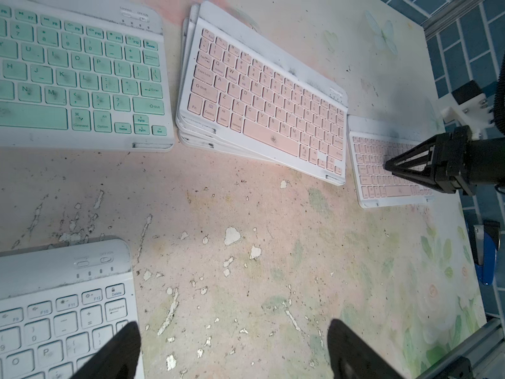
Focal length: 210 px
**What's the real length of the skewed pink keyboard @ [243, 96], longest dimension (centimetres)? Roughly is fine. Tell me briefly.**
23cm.

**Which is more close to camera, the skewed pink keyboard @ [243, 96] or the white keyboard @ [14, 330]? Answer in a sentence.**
It's the white keyboard.

